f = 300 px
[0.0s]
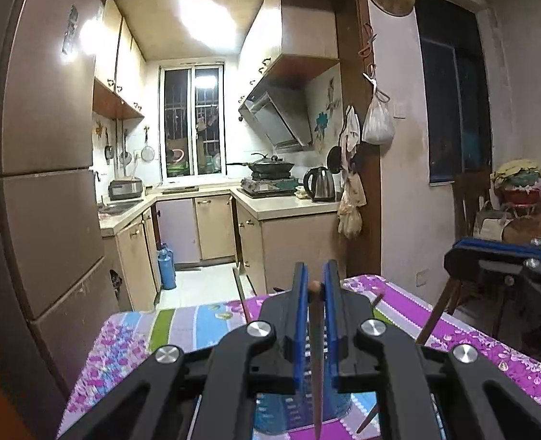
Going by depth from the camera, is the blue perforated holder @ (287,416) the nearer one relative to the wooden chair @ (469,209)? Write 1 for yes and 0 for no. 1
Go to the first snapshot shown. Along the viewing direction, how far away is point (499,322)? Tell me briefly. The camera's distance to point (499,322) comes out to 4.0 ft.
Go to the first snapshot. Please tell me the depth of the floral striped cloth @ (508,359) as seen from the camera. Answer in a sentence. Relative to the camera, the floral striped cloth @ (508,359) sits at a depth of 1.1 ft.
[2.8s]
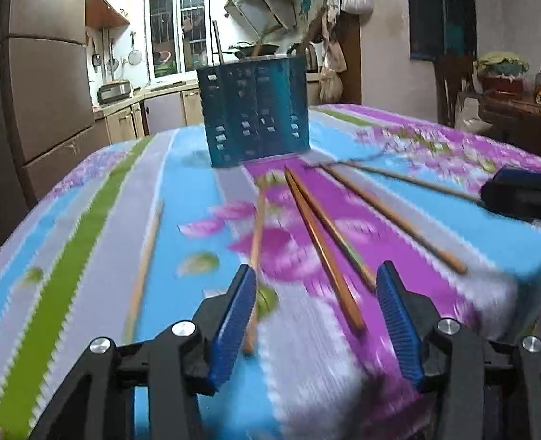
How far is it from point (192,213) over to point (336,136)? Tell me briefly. Between point (192,213) and point (336,136), the distance is 1.0 ft.
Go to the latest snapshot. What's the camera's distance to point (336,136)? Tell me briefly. Looking through the camera, point (336,136) is about 1.5 ft away.
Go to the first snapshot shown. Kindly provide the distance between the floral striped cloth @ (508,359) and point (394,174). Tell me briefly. The floral striped cloth @ (508,359) and point (394,174) are 4.0 ft apart.
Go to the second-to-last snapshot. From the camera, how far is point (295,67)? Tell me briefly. Point (295,67) lies at roughly 5.6 ft from the camera.
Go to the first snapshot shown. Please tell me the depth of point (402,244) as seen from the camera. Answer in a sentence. Seen from the camera, point (402,244) lies at a depth of 5.0 ft.
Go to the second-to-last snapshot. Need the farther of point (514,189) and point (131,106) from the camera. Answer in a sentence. Measured from the camera, the farther of point (514,189) and point (131,106) is point (131,106).
